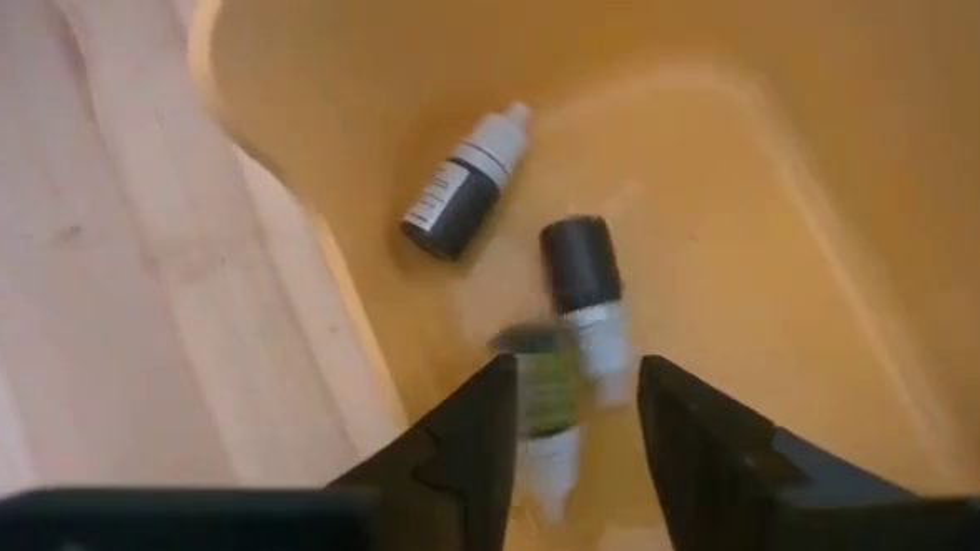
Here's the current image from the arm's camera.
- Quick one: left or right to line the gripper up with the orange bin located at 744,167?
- Right.
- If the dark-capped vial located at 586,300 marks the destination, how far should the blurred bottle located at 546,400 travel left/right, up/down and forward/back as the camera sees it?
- Right 1.1 cm, then up 2.4 cm, then forward 0.9 cm.
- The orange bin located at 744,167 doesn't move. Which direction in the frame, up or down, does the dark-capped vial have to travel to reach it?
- Up.
